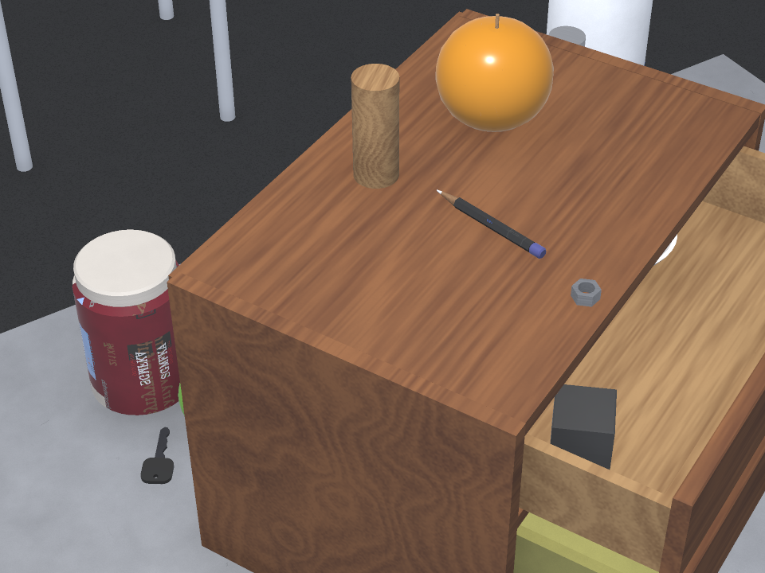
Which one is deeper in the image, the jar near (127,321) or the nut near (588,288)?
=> jar
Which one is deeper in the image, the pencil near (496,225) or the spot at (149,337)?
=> spot at (149,337)
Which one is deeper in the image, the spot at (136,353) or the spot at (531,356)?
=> spot at (136,353)
